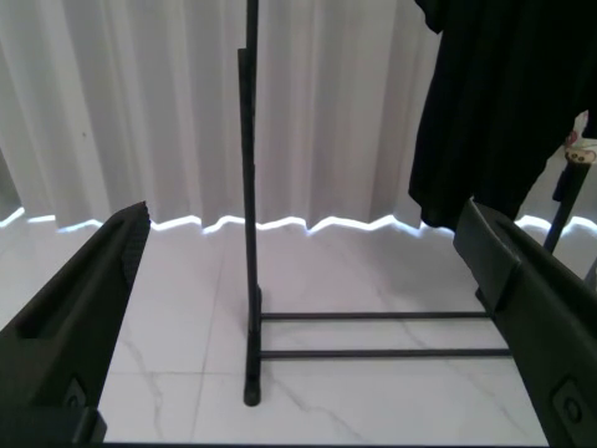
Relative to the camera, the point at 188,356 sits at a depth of 104.3 cm.
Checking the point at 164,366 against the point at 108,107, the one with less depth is the point at 164,366.
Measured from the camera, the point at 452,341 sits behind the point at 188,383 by 18.5 cm.
